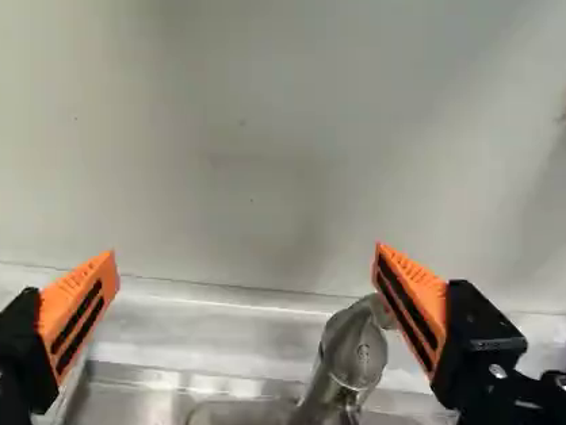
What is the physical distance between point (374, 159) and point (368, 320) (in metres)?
0.13

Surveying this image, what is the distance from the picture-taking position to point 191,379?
0.39 meters

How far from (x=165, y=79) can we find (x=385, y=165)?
19.1 centimetres

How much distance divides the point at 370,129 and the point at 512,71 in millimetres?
101

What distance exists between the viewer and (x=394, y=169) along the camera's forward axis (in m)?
0.29

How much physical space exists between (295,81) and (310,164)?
2.88 inches

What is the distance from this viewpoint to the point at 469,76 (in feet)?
0.79

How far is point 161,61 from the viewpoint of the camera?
0.22 metres

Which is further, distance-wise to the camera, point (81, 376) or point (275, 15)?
point (81, 376)

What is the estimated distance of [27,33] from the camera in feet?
0.65

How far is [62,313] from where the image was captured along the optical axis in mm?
124

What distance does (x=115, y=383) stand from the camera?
369 millimetres

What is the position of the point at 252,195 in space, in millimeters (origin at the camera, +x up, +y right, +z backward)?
(15, -28, -299)

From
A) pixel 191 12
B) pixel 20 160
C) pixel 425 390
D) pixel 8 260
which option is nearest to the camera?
pixel 191 12

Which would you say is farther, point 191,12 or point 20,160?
point 20,160

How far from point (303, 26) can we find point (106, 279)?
0.20 m

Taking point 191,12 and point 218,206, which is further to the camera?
point 218,206

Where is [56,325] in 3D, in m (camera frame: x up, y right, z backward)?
(-0.044, -0.087, -0.120)

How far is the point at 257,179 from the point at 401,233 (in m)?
0.15

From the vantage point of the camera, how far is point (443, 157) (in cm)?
28.4

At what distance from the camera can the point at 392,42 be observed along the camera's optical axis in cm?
22.1

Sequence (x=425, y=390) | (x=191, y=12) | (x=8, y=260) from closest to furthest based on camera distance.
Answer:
(x=191, y=12) → (x=8, y=260) → (x=425, y=390)

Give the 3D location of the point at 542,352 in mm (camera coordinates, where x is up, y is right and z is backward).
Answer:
(-162, 300, -432)
